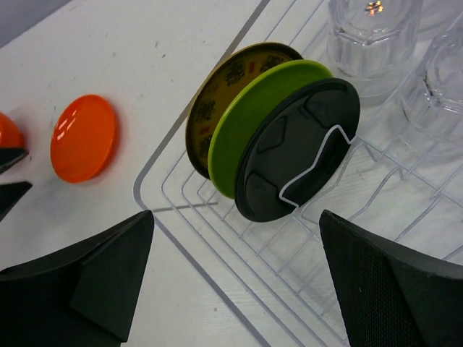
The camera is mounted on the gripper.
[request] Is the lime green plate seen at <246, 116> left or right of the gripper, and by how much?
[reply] Measured left/right from the fingertips, the lime green plate seen at <246, 116> sits 0.8 centimetres to the right.
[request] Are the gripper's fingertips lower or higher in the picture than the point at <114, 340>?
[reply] In the picture, the gripper's fingertips appear higher than the point at <114, 340>.
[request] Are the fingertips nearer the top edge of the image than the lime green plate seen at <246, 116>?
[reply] No.
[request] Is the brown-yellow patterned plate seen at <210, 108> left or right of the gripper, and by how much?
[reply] Measured left/right from the fingertips, the brown-yellow patterned plate seen at <210, 108> sits 2.3 centimetres to the left.
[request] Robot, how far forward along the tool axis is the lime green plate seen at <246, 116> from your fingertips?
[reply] Counting only the direction the gripper points, the lime green plate seen at <246, 116> is ahead of the jaw tips by 9.8 centimetres.
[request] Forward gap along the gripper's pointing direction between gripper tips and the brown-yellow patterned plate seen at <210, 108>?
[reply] The approach-axis offset between the TCP and the brown-yellow patterned plate seen at <210, 108> is 13.2 centimetres.
